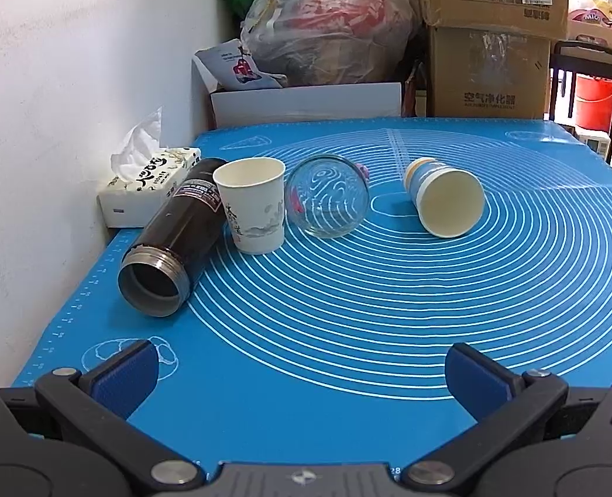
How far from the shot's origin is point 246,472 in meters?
0.06

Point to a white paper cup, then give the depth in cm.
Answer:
(253, 204), 37.4 cm

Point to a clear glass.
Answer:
[329,197]

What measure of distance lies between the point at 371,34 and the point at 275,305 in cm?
60.4

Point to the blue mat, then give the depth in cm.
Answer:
(363, 304), 33.5 cm

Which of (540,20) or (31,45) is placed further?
(540,20)

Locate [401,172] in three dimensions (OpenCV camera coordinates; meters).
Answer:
(0.121, -0.096, 0.540)

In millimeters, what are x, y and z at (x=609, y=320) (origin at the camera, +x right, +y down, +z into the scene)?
(238, 57, 281)

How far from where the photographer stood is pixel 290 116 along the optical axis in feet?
2.47

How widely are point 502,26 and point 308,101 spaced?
364mm

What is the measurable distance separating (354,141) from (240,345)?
0.43 m

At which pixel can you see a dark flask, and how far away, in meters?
(173,246), 0.328 meters

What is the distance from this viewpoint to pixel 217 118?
2.599 feet

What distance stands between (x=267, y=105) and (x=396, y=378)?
1.983 ft

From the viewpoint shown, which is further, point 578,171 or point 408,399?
point 578,171

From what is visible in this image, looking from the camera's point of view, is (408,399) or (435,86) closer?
(408,399)

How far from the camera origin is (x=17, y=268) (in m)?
0.32

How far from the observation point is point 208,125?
81.1 cm

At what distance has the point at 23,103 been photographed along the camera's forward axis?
1.050 ft

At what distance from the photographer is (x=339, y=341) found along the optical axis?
30.4cm

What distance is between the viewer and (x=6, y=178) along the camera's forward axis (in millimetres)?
308

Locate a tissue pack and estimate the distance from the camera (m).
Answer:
[147, 183], 0.446 m
